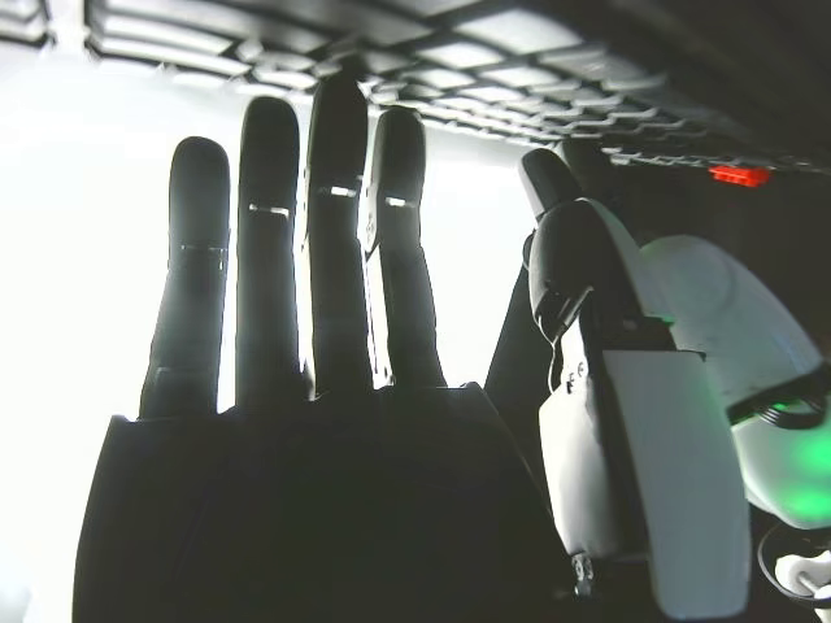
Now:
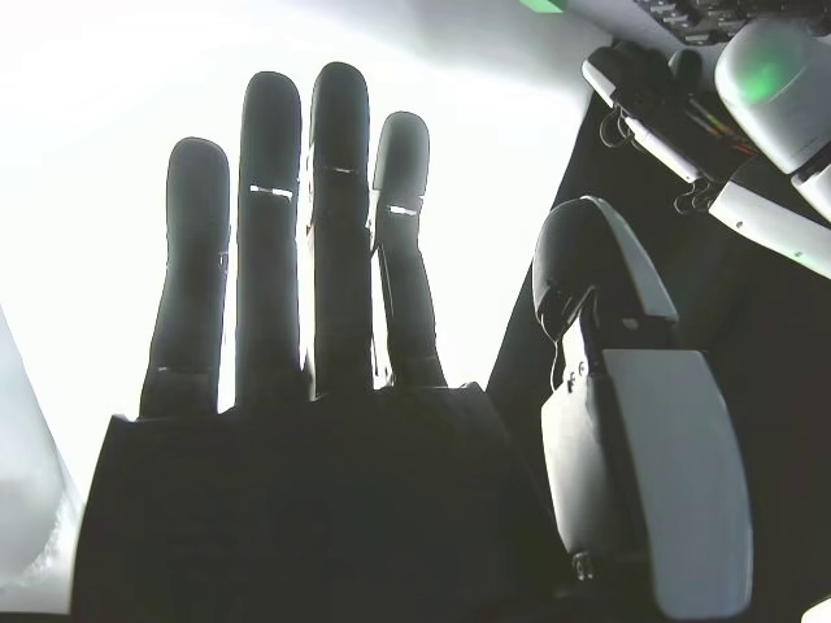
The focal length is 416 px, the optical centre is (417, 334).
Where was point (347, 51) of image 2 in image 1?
hidden
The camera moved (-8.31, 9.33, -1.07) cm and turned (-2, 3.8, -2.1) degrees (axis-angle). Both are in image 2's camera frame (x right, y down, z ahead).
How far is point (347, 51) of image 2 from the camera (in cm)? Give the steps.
Match in image 1: hidden, so can't triangulate
Depth ≈ 34.3 cm
